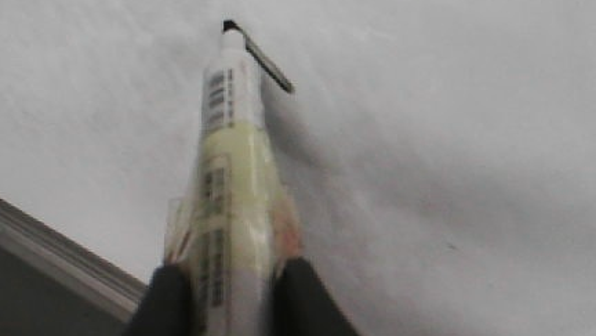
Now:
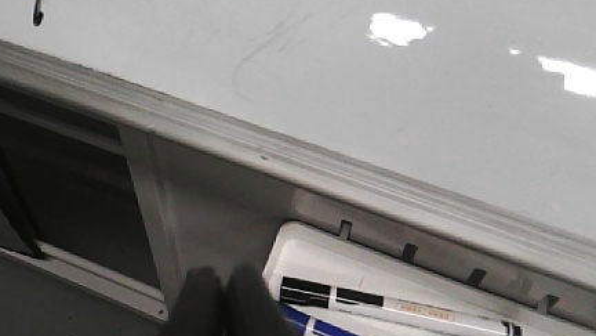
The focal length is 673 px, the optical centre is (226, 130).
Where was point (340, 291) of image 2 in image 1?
out of view
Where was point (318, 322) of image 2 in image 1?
out of view
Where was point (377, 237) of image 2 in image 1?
out of view
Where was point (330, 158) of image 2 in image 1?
out of view
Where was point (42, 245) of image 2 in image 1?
hidden
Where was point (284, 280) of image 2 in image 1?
out of view
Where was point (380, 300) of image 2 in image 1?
out of view
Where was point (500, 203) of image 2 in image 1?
out of view
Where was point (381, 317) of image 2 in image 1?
out of view
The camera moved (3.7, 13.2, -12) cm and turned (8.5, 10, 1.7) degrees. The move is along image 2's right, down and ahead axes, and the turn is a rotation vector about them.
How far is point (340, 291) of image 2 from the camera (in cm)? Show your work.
In image 1: out of view, so can't triangulate
Depth by eye ≈ 42.2 cm
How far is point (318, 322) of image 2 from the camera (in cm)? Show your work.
In image 1: out of view, so can't triangulate
Depth by eye ≈ 41.3 cm
